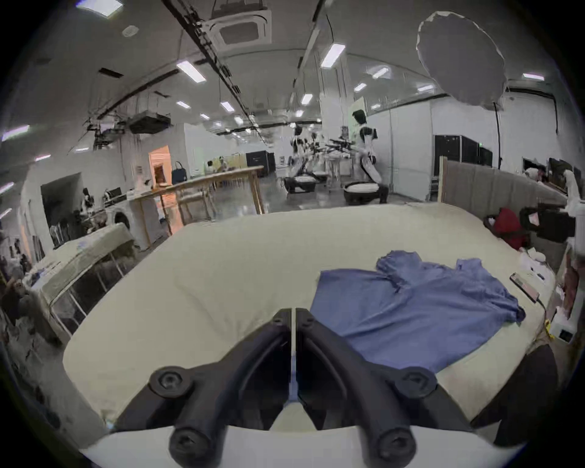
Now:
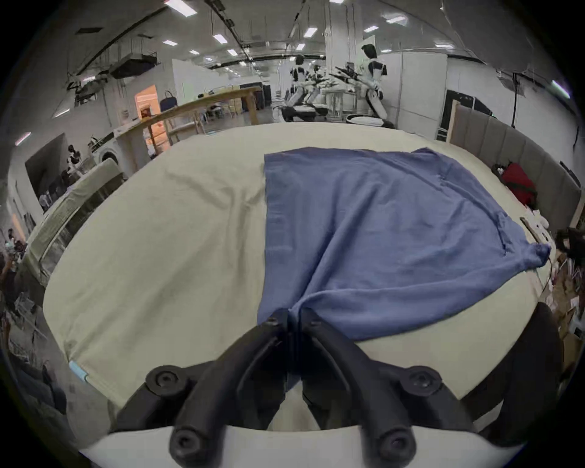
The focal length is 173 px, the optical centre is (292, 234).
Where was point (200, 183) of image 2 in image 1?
[208, 297]
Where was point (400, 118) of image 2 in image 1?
[394, 178]
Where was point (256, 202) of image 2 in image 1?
hidden
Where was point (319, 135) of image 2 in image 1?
[316, 231]
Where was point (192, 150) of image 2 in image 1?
[199, 240]
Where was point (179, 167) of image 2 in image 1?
[188, 265]
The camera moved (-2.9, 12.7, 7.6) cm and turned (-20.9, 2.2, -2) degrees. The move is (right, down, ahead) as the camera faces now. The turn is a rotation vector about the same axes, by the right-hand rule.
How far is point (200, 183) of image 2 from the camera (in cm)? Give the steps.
In image 1: (208, 297)
Lens distortion: too large to triangulate
Depth by eye: about 36.8 cm
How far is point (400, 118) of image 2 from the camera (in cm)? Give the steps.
In image 1: (394, 178)
Lens distortion: too large to triangulate
Depth by eye: about 237.1 cm
